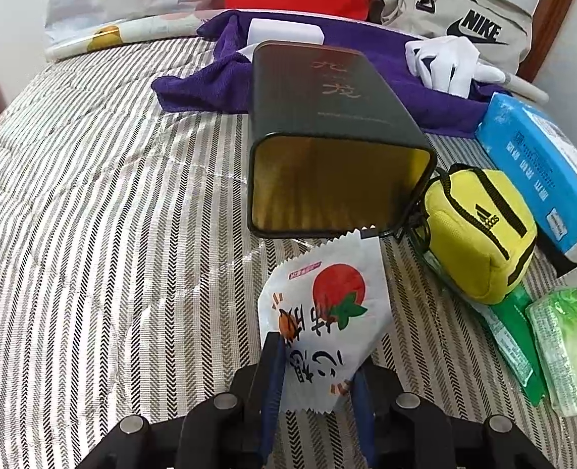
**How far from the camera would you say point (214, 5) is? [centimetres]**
37.5

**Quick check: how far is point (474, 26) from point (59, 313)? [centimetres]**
64.0

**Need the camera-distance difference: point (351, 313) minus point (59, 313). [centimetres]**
-2.5

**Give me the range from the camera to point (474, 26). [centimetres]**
37.4

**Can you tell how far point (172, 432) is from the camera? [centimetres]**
6.6

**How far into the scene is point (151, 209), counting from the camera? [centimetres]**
16.0

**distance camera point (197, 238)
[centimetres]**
15.2

